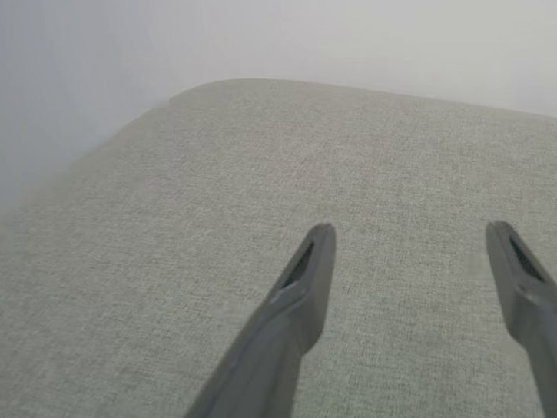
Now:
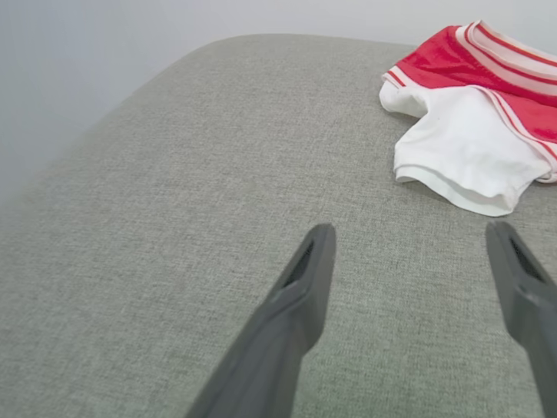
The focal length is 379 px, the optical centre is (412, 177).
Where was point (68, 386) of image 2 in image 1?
[21, 397]
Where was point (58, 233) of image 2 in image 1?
[30, 254]
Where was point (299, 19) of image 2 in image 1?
[286, 66]
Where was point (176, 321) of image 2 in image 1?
[131, 339]
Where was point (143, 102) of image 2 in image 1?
[127, 137]
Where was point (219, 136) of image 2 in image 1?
[195, 169]
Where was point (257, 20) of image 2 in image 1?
[247, 66]
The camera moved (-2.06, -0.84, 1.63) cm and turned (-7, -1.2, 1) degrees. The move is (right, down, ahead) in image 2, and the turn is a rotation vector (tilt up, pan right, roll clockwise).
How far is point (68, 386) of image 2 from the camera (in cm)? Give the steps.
Same point in image 1: (21, 397)
Lens distortion: too large to triangulate
Depth ≈ 14.8 cm
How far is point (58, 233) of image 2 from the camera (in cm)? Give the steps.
Same point in image 1: (30, 254)
Lens distortion: too large to triangulate
Depth ≈ 20.6 cm
